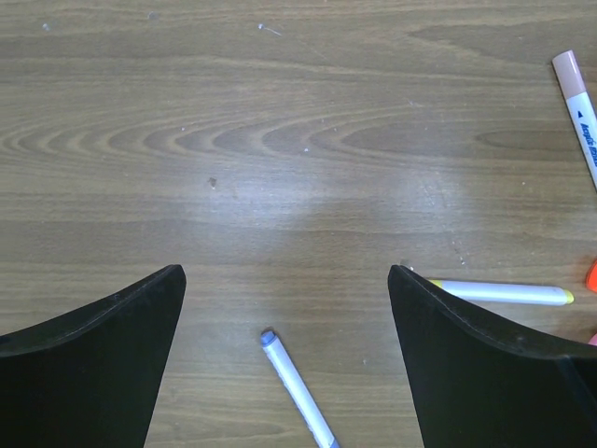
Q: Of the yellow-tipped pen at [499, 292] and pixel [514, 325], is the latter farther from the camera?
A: no
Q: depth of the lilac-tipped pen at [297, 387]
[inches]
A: 10.2 inches
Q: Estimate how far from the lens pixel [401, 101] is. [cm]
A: 25.9 centimeters
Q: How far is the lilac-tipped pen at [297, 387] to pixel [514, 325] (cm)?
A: 20.2 centimeters
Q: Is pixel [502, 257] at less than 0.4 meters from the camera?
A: yes
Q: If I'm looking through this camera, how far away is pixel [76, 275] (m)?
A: 0.268 meters
